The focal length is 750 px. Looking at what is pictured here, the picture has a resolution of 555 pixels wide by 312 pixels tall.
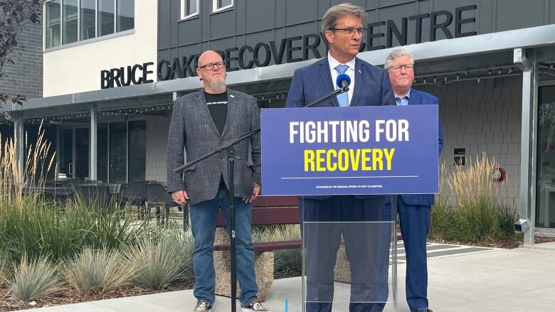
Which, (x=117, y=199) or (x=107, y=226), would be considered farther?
(x=117, y=199)

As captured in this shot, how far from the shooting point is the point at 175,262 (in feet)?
21.9

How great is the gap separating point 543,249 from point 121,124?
16.1 m

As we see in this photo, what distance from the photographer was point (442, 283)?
22.7ft

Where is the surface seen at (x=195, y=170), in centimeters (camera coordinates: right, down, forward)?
(-57, 10, 521)

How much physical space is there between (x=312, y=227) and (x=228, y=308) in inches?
76.5

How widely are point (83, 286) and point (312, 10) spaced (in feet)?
35.2

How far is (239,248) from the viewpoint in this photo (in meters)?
5.39

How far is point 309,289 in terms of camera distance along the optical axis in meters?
3.99

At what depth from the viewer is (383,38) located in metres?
14.2

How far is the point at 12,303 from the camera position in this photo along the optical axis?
5914mm

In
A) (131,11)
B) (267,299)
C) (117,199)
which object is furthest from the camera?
(131,11)

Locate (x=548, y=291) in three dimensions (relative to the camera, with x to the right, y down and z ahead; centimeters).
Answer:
(237, 118, 652)

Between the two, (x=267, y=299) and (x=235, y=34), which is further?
(x=235, y=34)

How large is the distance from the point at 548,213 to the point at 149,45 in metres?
11.9

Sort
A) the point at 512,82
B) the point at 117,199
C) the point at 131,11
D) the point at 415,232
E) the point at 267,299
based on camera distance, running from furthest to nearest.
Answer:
the point at 131,11, the point at 512,82, the point at 117,199, the point at 267,299, the point at 415,232

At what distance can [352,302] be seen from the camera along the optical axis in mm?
4004

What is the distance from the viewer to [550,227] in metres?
13.1

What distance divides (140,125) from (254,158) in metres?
17.8

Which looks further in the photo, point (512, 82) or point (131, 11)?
point (131, 11)

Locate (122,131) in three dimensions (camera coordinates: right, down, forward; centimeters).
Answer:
(-487, -76, 2348)

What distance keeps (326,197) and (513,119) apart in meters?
10.1

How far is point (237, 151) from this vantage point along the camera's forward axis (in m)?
5.27
